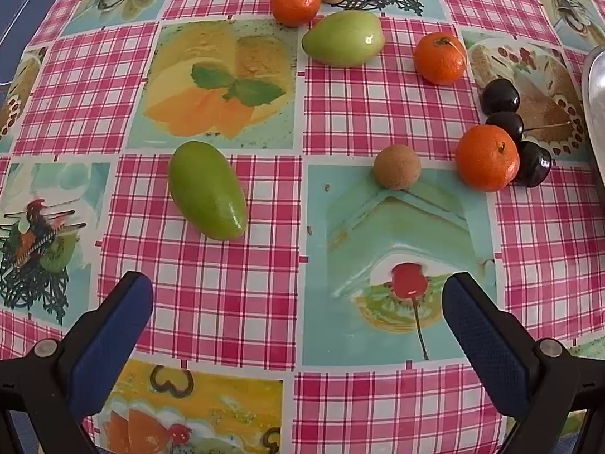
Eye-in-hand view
Would pulling the green fruit at column 202, row 182 toward the small brown round fruit at column 397, row 164 mean dragging it to the right in the image? Format: JSON Answer: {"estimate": "yes"}
If the green fruit at column 202, row 182 should be pushed toward the small brown round fruit at column 397, row 164, do the fingers go on its left or right side in the camera image? Format: JSON Answer: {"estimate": "left"}
